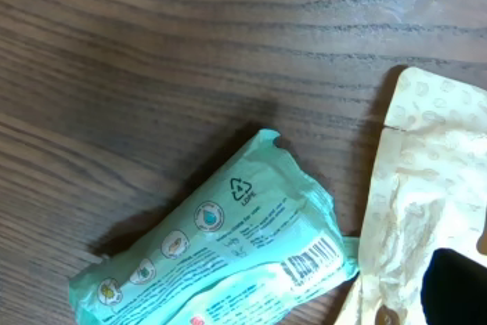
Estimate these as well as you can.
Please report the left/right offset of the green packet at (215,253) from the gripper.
0.6 centimeters to the right
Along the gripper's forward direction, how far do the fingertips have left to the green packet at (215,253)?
~7.6 centimeters
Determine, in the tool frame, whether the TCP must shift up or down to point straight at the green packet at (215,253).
down
